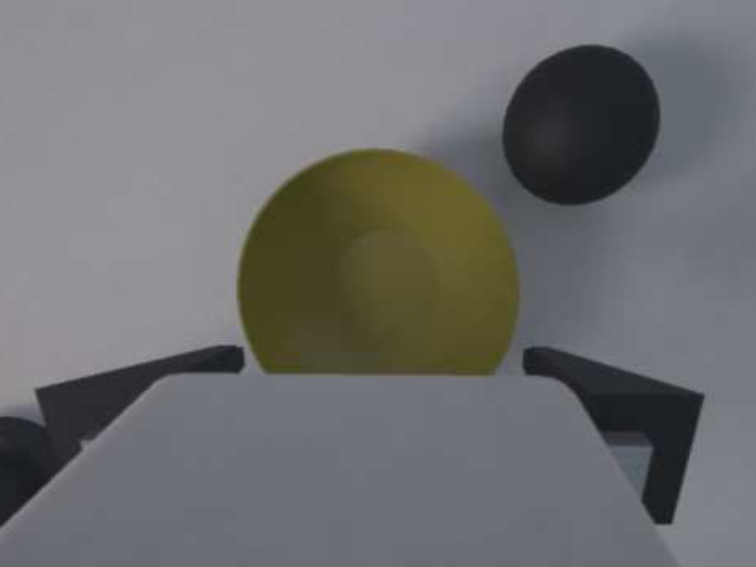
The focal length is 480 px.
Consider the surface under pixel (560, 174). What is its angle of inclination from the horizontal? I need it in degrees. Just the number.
48
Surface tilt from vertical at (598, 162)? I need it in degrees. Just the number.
56
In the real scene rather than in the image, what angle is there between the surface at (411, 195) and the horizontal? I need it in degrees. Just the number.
48
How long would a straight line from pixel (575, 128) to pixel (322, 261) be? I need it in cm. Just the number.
14.1
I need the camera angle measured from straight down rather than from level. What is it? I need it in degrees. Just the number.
9
